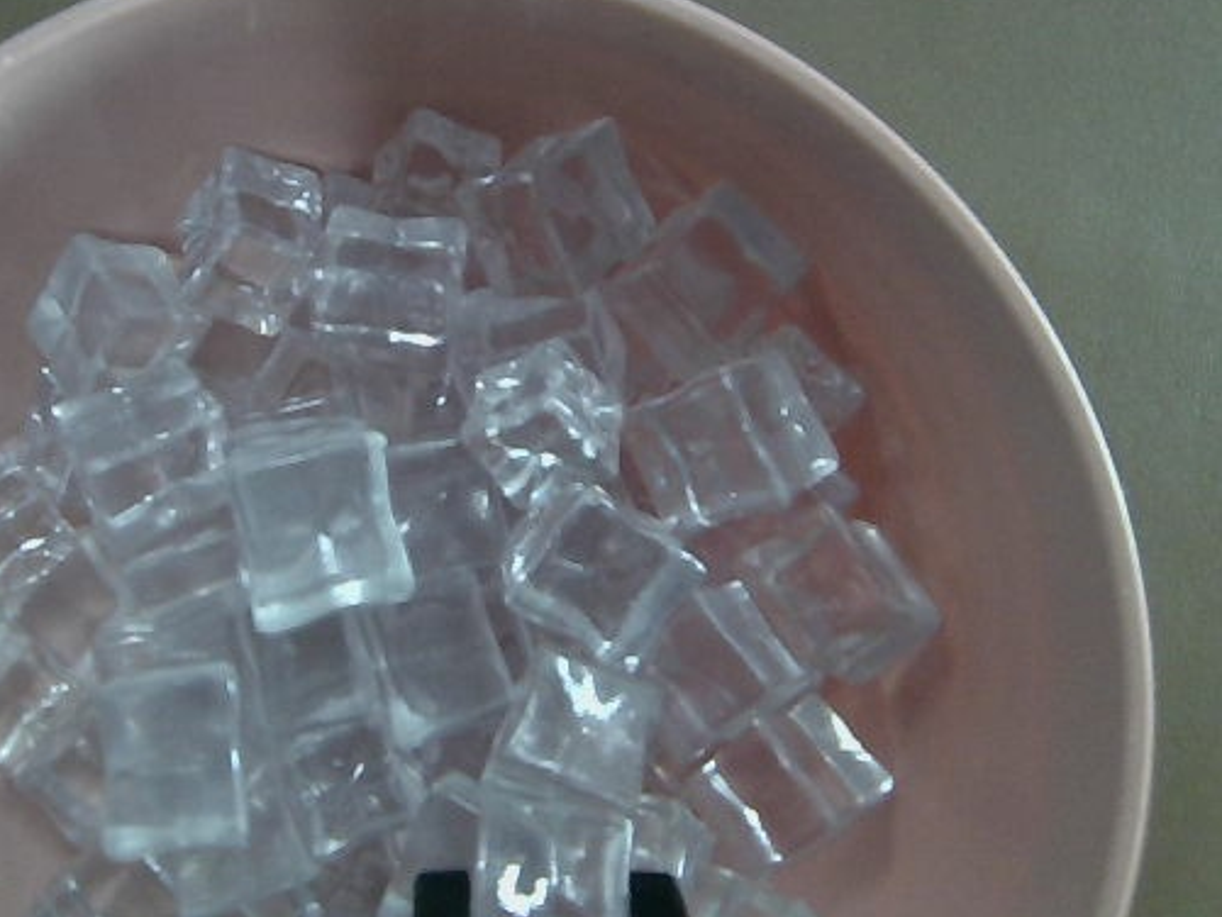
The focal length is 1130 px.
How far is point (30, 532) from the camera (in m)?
0.20
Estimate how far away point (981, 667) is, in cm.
17.6
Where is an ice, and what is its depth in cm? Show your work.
Position in the image: (401, 554)
Endpoints: (296, 420), (335, 614)
Apparent size = sqrt((335 - 296)**2 + (614 - 420)**2) = 198 px
Actual size ~ 3.3 cm
Depth = focal length * actual size / apparent size = 1130 * 3.3 / 198 = 18.8 cm
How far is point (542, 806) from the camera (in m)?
0.17
